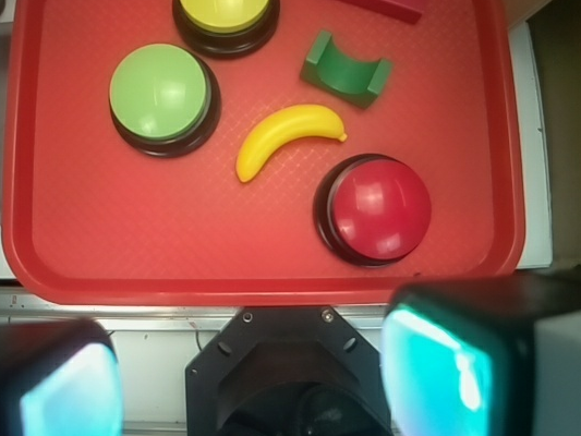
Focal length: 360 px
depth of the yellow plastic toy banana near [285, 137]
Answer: Roughly 27.1 centimetres.
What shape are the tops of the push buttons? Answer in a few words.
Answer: Round and domed
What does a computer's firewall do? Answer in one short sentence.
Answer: It monitors network traffic and blocks connections that its rules do not allow.
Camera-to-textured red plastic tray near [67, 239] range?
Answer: Roughly 26.5 centimetres.
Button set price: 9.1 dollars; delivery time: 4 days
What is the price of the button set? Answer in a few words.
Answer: 9.1 dollars
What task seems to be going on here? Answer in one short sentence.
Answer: A robot gripper seems to be getting ready to pick up or move objects on a tray.
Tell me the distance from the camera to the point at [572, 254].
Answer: Roughly 30.0 centimetres.
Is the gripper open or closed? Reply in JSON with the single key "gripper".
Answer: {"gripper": "open"}
